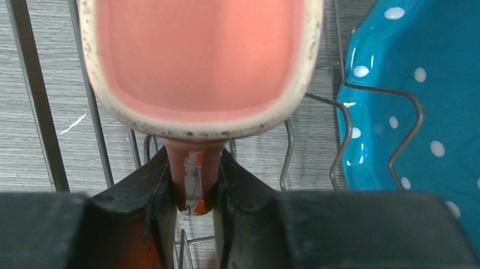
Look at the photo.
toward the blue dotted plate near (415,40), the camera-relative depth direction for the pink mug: farther
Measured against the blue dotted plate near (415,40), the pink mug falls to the left in the image.
